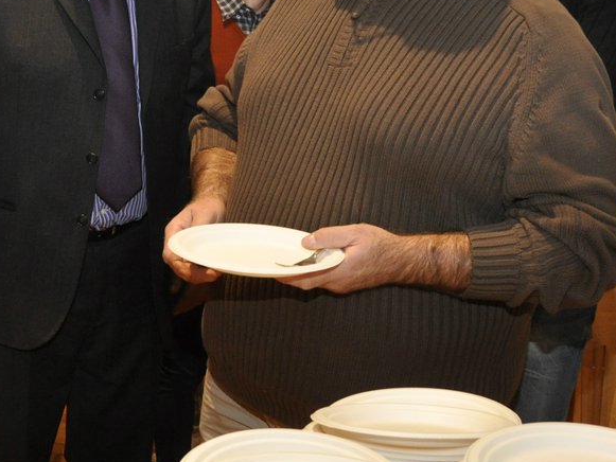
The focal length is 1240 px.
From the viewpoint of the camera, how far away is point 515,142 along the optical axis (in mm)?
1736

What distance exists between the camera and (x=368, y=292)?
186cm

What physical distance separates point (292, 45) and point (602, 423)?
2.36 meters

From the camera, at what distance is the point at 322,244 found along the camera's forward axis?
164cm

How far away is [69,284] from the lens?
2.33 m

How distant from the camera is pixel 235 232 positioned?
5.79 feet

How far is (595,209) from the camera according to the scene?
5.60ft

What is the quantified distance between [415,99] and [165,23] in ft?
2.77

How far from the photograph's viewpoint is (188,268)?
1.83 m

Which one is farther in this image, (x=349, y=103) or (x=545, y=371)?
(x=545, y=371)

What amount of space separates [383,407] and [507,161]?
1.55 feet

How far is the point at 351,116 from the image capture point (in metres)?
1.83

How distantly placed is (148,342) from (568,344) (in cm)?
88

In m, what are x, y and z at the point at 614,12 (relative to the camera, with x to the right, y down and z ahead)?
(0.65, -0.47, 2.73)

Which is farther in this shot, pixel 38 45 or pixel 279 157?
pixel 38 45

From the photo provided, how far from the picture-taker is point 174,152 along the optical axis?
8.22 ft

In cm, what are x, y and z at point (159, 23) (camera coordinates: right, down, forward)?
(-30, -42, 246)

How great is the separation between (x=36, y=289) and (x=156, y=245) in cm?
29

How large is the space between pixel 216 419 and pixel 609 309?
1.92m

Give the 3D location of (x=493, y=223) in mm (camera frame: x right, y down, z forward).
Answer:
(259, -12, 1806)

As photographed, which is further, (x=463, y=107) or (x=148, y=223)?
(x=148, y=223)
